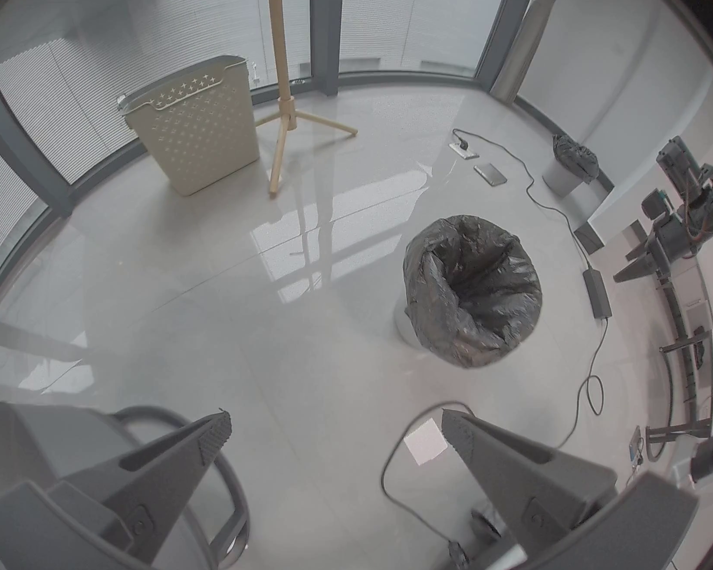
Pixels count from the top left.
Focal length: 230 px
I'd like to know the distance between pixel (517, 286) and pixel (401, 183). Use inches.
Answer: 21.1
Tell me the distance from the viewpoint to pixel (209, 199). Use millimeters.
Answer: 632
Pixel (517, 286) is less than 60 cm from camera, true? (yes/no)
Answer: yes
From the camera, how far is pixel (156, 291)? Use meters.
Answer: 0.490
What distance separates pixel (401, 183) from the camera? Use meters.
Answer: 0.743
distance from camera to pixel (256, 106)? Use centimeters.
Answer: 89.8
